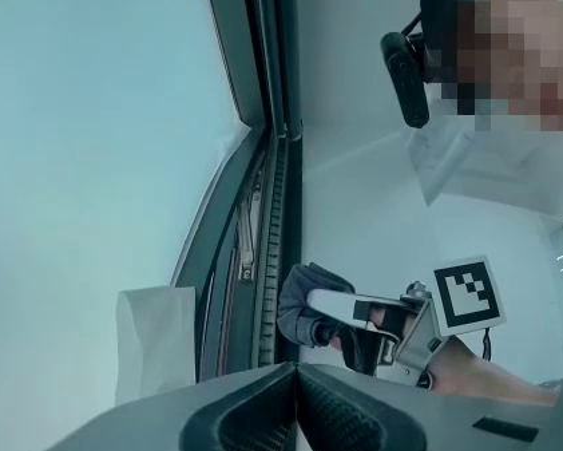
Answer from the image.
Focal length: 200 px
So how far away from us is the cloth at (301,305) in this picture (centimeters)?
~21.5 cm

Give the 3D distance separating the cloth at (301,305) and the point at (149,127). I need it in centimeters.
~26.4 cm

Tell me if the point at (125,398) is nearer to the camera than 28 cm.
yep

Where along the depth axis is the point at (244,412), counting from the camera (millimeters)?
~55 mm

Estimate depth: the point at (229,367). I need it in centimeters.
~21.9 cm

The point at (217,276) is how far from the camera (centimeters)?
~29.3 cm

